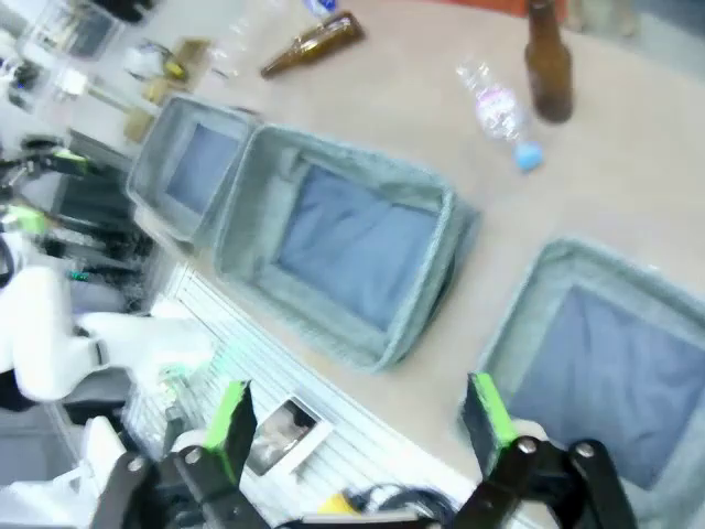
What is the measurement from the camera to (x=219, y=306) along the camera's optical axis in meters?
0.831

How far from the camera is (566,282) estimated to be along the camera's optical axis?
1.252 feet

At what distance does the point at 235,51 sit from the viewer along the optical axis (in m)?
0.757

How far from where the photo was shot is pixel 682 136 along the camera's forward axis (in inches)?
13.33

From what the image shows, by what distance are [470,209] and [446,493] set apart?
1.391 ft

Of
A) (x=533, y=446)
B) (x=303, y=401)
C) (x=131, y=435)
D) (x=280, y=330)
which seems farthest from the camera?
(x=131, y=435)

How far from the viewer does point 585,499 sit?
76 millimetres

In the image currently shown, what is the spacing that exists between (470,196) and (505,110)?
0.113 meters

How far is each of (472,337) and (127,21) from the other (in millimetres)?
4227

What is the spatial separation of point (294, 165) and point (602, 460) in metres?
0.546

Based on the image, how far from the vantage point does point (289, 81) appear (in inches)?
25.67

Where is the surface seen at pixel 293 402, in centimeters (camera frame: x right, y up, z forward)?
(-10.7, -23.3, 68.0)

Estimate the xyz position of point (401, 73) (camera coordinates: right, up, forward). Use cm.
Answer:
(7.2, 29.8, 54.2)

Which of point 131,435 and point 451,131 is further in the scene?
point 131,435

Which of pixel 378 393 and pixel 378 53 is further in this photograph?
pixel 378 53

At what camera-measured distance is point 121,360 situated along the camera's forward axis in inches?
27.83

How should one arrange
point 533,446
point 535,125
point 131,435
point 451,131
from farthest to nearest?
1. point 131,435
2. point 451,131
3. point 535,125
4. point 533,446

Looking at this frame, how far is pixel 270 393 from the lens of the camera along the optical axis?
0.730 m

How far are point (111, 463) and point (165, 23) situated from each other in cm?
341.7

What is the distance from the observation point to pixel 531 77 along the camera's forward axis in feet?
1.180

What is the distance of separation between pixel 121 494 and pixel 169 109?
801mm

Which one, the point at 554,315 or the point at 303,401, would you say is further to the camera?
the point at 303,401

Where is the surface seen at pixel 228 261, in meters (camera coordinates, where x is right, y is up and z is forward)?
(-0.175, 0.015, 0.541)
